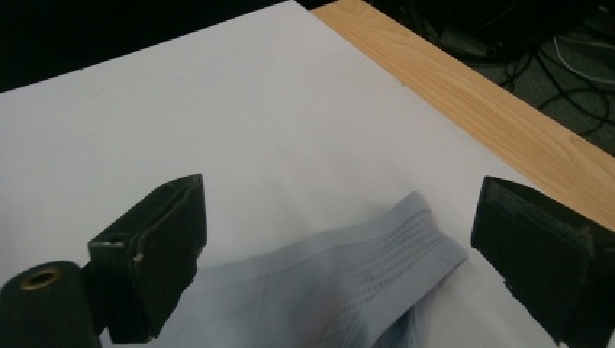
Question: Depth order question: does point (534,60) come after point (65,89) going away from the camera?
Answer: yes

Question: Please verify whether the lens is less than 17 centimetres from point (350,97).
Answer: no

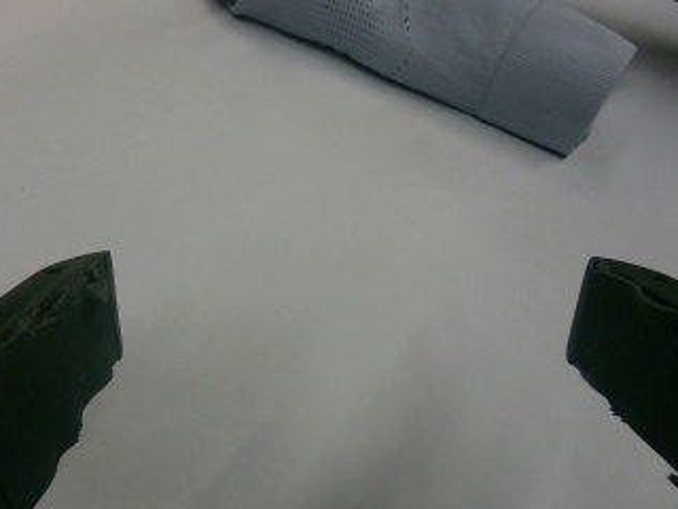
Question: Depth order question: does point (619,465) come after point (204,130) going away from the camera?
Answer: no

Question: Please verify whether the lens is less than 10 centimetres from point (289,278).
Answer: no

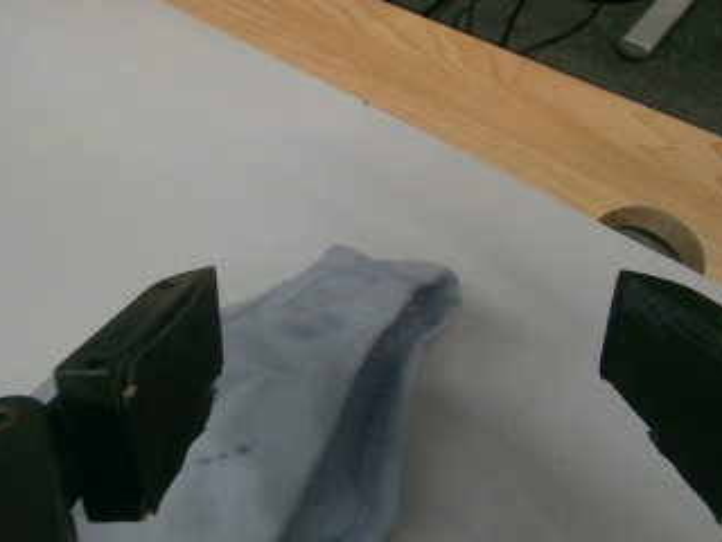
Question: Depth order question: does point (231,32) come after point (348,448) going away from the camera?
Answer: yes

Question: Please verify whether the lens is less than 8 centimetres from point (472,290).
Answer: no

